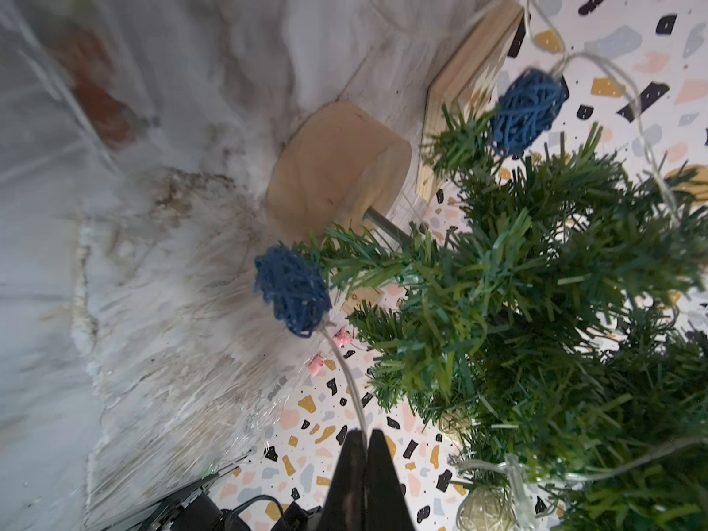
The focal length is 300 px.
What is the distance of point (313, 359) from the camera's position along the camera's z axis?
0.716 m

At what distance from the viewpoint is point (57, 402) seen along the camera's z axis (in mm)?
167

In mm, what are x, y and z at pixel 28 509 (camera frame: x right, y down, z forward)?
(-215, 151, 202)

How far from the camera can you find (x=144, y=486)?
1.125ft

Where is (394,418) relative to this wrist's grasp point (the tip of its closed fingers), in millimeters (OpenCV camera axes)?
(117, 374, 771)

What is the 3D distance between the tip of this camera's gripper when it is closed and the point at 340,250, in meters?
0.095

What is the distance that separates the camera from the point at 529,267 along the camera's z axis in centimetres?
13.1

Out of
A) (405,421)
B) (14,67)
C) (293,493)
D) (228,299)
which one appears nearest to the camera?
(14,67)

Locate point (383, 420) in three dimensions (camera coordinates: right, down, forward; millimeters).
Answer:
(90, 429, 860)

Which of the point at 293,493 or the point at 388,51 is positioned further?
the point at 293,493

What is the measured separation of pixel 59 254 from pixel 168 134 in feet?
0.199

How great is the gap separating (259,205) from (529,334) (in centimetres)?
17.7

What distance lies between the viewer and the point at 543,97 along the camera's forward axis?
4.73 inches

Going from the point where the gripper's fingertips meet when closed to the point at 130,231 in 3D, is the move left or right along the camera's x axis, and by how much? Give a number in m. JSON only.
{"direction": "left", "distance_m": 0.105}

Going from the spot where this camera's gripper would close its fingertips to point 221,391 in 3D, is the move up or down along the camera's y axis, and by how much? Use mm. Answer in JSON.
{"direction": "down", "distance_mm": 86}

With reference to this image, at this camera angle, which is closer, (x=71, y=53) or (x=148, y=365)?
(x=71, y=53)

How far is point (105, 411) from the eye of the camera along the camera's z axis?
20.4cm

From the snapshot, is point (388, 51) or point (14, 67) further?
point (388, 51)

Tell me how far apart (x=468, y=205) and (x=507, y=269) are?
43mm

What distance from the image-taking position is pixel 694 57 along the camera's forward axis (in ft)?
1.088

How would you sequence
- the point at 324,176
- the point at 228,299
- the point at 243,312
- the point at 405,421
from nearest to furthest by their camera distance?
the point at 324,176 → the point at 228,299 → the point at 243,312 → the point at 405,421

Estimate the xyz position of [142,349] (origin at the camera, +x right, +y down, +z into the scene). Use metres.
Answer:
(-0.135, 0.051, 0.196)

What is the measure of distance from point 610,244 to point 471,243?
65 mm

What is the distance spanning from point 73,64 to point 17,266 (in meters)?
0.071

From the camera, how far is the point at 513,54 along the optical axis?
1.481 ft

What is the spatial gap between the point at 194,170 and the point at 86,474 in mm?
244

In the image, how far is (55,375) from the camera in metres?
0.154
